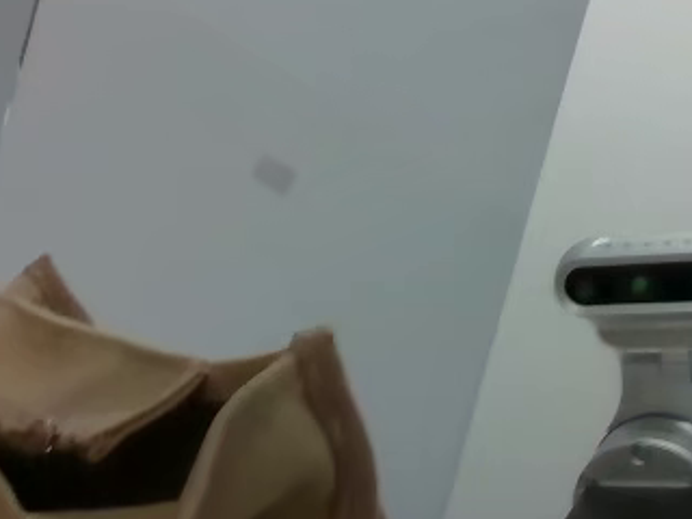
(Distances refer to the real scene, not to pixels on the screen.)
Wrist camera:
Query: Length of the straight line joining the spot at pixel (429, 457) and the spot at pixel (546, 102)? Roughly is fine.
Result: 33 centimetres.
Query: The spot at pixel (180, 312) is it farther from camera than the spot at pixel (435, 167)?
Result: No.
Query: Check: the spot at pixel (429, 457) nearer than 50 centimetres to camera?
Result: No.
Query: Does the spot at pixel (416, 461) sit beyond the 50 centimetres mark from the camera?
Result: Yes.
